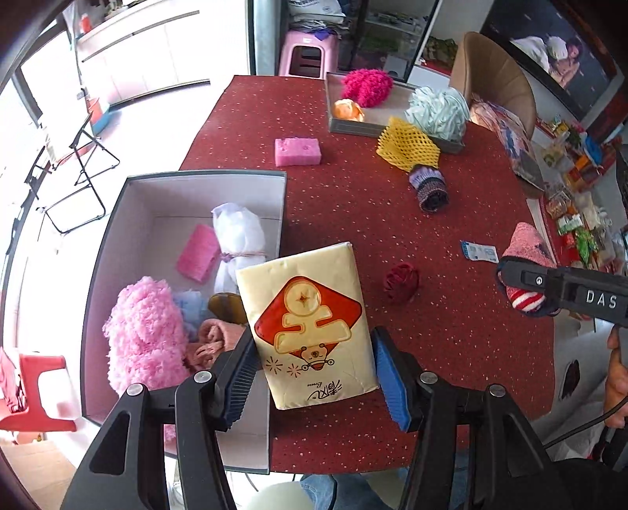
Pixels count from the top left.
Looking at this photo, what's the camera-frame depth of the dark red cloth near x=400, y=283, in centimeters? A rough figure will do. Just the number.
27
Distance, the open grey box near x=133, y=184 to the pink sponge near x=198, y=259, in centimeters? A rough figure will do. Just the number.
13
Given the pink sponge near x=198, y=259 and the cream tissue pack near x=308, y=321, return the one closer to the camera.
cream tissue pack
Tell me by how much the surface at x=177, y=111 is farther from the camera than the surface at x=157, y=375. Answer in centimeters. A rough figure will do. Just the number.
97
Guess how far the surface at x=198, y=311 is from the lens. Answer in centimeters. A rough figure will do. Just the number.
23
